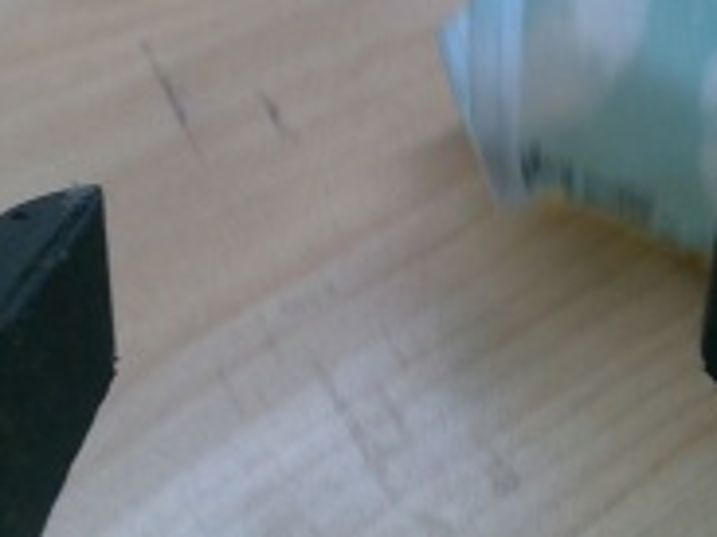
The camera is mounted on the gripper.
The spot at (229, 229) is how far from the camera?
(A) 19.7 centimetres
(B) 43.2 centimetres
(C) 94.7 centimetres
A
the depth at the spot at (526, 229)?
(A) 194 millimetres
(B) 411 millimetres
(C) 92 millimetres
A
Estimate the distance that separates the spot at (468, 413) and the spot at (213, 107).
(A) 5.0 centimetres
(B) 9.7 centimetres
B
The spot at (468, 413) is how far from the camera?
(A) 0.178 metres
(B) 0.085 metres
A
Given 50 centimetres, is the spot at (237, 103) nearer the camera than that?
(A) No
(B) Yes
B
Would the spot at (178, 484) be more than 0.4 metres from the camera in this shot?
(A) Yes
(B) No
B
